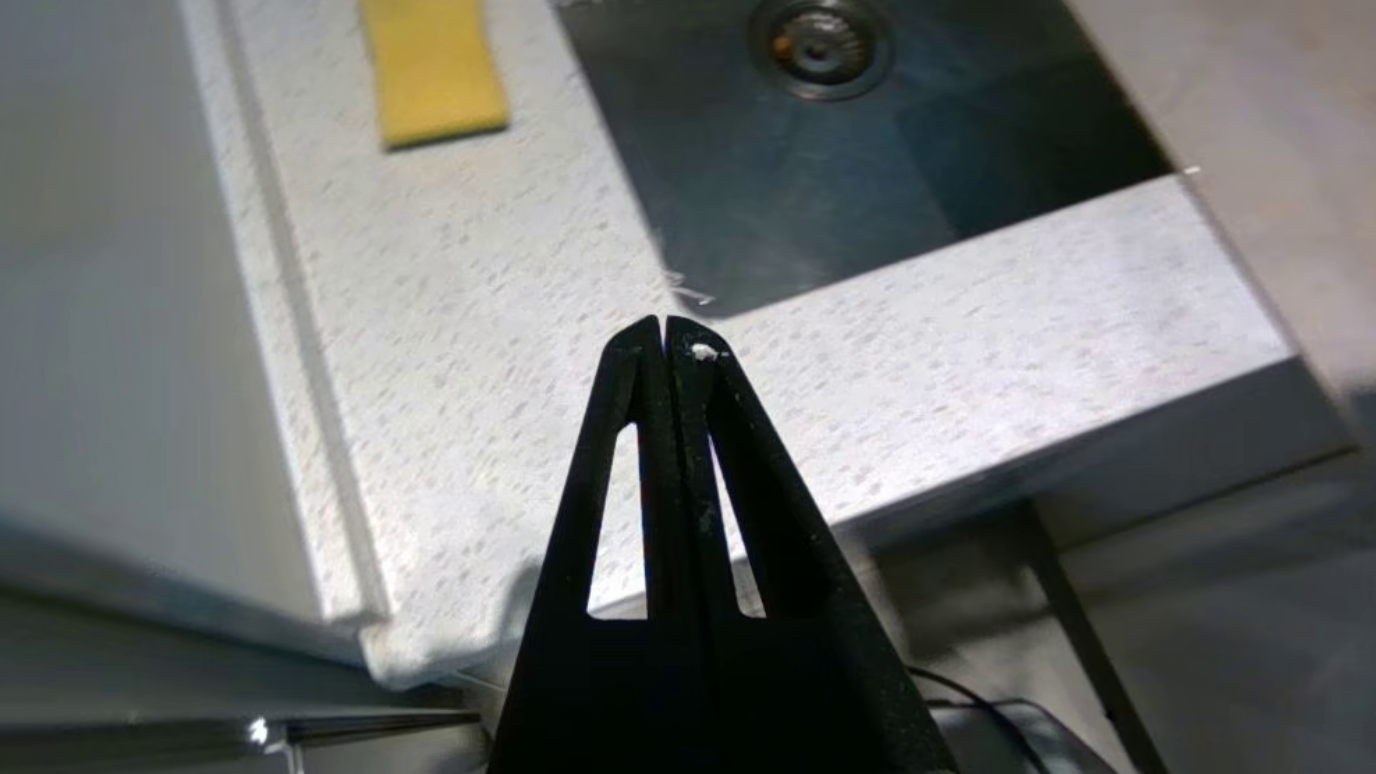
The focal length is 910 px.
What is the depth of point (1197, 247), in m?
0.42
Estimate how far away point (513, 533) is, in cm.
36.8
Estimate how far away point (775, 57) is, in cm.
74.2
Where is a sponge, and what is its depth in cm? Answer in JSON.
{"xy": [433, 52], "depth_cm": 43.1}
